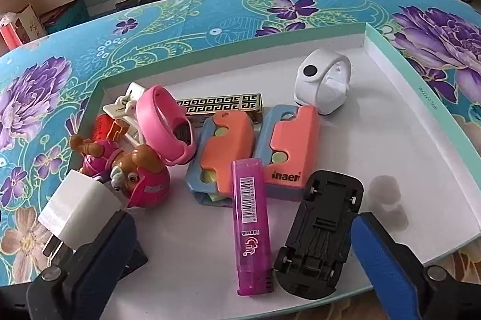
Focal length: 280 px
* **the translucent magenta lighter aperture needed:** 1.9 cm.
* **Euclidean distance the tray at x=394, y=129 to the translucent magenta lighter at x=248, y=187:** 13.2 cm.
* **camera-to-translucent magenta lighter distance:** 16.0 cm.
